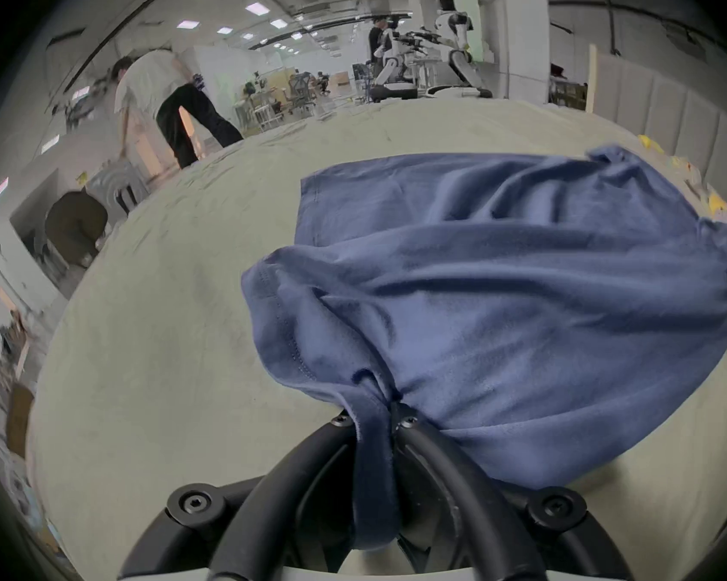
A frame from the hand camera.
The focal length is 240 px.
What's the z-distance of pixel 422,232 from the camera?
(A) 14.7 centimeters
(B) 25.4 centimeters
A
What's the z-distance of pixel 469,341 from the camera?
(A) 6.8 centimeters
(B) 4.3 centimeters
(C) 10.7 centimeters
C
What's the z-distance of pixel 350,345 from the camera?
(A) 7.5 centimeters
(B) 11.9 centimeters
B
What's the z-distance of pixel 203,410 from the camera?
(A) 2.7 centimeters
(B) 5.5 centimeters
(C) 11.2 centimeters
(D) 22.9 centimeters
C
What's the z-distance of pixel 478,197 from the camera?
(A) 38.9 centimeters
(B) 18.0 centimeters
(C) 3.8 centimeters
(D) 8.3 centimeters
B
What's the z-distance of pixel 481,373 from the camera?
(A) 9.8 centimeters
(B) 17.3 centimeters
A
